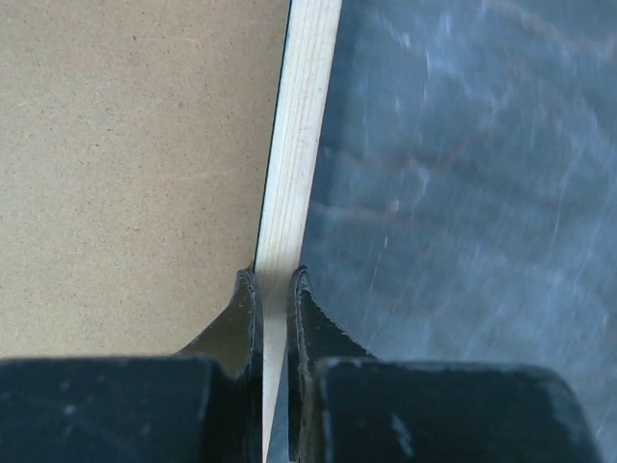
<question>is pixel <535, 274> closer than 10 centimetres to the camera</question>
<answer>No.</answer>
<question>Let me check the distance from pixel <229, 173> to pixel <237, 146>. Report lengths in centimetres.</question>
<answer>1.0 centimetres.</answer>
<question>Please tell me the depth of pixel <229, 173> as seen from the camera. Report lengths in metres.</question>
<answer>0.155 metres.</answer>
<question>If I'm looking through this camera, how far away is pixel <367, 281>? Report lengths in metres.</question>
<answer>0.172 metres.</answer>
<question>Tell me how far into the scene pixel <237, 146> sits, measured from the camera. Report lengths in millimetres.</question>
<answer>153 millimetres.</answer>
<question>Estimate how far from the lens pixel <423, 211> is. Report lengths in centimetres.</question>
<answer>16.7 centimetres.</answer>
